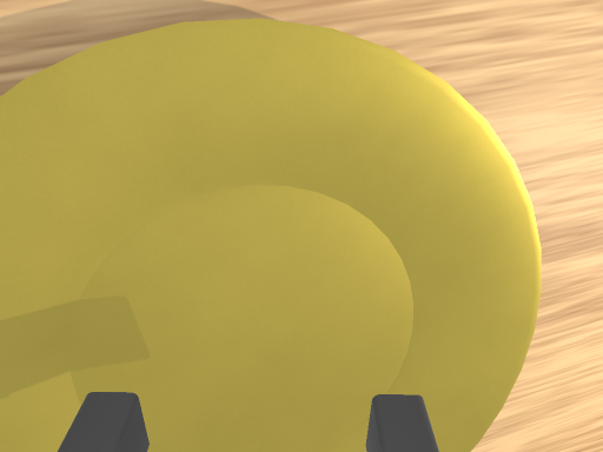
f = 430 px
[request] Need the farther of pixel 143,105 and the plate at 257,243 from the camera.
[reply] plate at 257,243
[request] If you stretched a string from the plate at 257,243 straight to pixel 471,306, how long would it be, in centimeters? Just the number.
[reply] 9.0
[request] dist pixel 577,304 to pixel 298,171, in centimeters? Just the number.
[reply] 15.6
